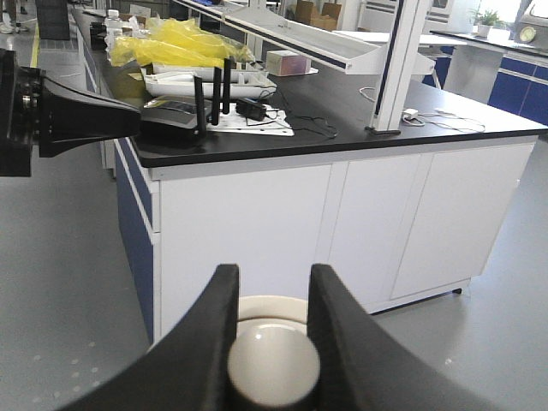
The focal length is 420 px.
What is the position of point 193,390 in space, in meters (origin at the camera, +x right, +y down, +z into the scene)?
(-0.012, 0.029, 0.062)

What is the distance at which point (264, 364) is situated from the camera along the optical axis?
0.241 feet

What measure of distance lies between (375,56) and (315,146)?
0.31 m

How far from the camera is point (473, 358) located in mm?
1524

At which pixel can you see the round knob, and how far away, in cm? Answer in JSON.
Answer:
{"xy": [274, 364], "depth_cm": 7.2}

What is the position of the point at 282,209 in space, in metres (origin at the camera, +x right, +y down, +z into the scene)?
(0.019, 0.049, 1.189)

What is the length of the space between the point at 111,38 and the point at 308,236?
1154 mm

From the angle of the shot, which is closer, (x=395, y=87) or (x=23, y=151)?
(x=23, y=151)

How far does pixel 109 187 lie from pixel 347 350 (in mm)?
2443

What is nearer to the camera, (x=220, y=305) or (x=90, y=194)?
(x=220, y=305)

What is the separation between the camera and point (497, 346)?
62.62 inches

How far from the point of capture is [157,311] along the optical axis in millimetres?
1183

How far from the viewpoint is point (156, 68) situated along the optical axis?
56.09 inches

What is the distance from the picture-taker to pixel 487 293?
1.87 m

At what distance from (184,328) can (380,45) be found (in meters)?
1.27

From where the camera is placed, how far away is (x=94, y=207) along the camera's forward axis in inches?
83.85

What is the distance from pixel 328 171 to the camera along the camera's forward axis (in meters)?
1.19

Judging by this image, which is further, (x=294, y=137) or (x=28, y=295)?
(x=28, y=295)
